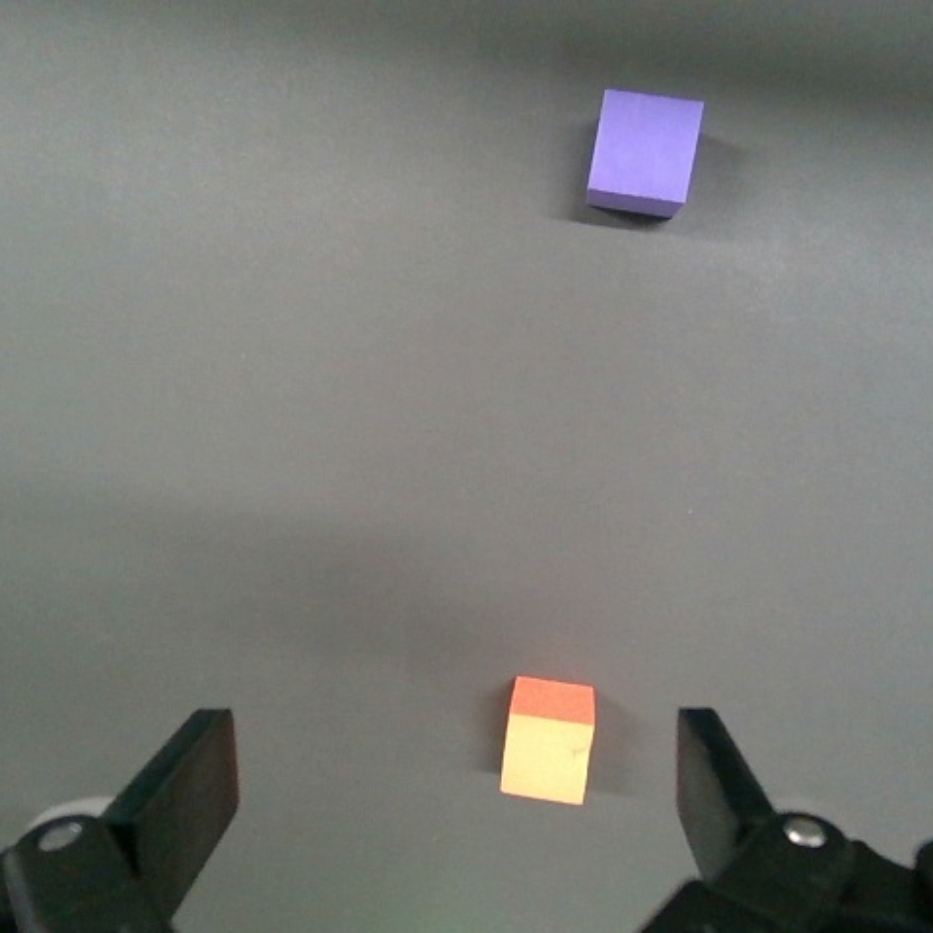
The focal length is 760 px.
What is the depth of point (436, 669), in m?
0.584
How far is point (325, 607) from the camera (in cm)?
58.7
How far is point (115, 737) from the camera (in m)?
0.625
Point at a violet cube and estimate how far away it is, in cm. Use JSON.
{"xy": [646, 150], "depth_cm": 45.6}
